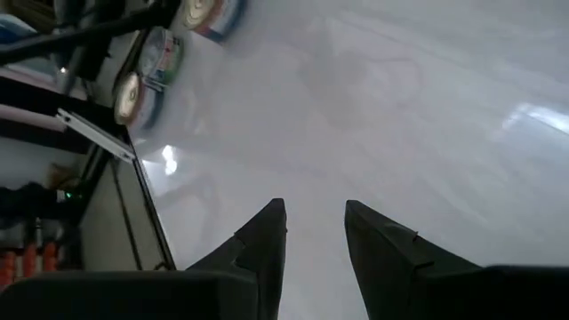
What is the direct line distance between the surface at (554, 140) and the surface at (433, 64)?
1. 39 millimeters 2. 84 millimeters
2
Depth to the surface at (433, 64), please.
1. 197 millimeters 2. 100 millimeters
1
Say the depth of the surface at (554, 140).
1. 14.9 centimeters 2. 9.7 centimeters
1
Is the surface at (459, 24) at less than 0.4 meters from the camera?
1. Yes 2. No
1
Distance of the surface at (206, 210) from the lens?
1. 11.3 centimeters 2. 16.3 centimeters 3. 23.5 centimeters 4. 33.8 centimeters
4
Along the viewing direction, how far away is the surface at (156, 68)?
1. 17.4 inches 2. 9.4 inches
1
